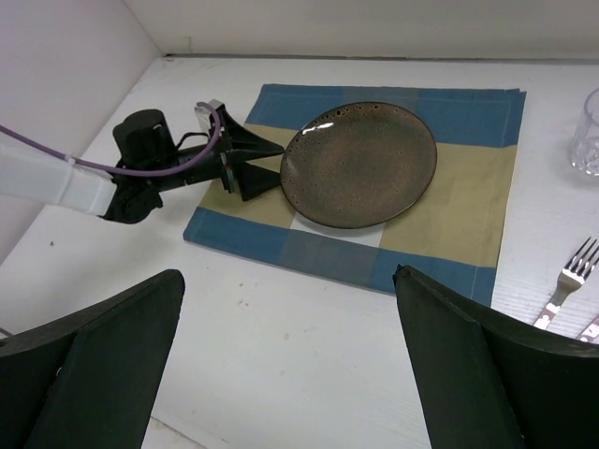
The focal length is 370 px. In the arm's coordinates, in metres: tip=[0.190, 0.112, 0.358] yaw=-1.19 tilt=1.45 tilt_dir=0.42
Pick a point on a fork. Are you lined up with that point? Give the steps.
Fork: pixel (578, 267)
Going straight down, the gripper lands at: (382, 395)
Offset right in the picture: about 0.243 m
Offset up in the picture: about 0.125 m
Picture right, in the arm's axes = (cos(yaw), sin(yaw)) = (cos(-1.19), sin(-1.19)) = (0.372, -0.928)
Picture up, in the arm's axes = (-sin(yaw), cos(yaw)) = (0.928, 0.372)
Move = offset right * picture right + offset up * picture up = 0.243 * (0.372, -0.928) + 0.125 * (0.928, 0.372) = (0.206, -0.179) m
Target = tip + move = (0.190, 0.112) + (0.206, -0.179) = (0.396, -0.067) m
Length of the move = sqrt(0.206^2 + (-0.179)^2) = 0.273 m
Lined up (within 0.02 m)? 0.273 >= 0.02, so no
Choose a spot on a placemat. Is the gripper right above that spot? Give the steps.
Placemat: pixel (447, 236)
Going straight down, the gripper lands at: (382, 395)
Offset right in the picture: about 0.110 m
Offset up in the picture: about 0.188 m
Picture right, in the arm's axes = (cos(yaw), sin(yaw)) = (cos(-1.19), sin(-1.19)) = (0.372, -0.928)
Picture up, in the arm's axes = (-sin(yaw), cos(yaw)) = (0.928, 0.372)
Move = offset right * picture right + offset up * picture up = 0.110 * (0.372, -0.928) + 0.188 * (0.928, 0.372) = (0.215, -0.032) m
Target = tip + move = (0.190, 0.112) + (0.215, -0.032) = (0.405, 0.080) m
Length of the move = sqrt(0.215^2 + (-0.032)^2) = 0.217 m
Lined up (within 0.02 m)? 0.217 >= 0.02, so no
